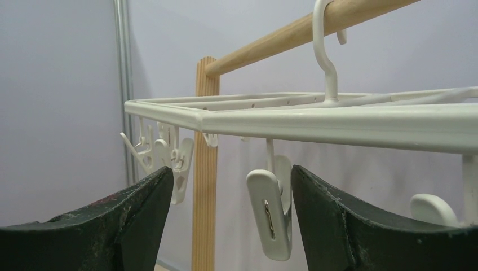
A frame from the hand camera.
Distance, please: fingertips to the white clip seen at 268,186.
A) 26 mm B) 15 mm
A)
